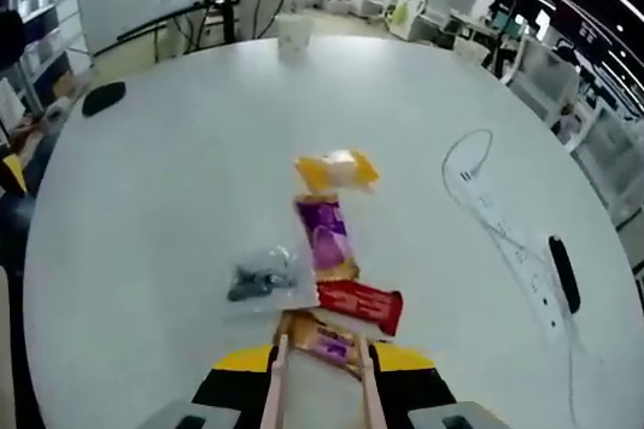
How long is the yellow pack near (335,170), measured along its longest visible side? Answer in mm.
approximately 73 mm
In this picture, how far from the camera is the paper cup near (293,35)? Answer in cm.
approximately 36.7 cm
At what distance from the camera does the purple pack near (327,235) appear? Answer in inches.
approximately 8.1 in
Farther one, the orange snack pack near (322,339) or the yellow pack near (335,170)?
the yellow pack
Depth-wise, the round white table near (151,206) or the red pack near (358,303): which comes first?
the red pack
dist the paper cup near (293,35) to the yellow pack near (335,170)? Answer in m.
approximately 0.326 m
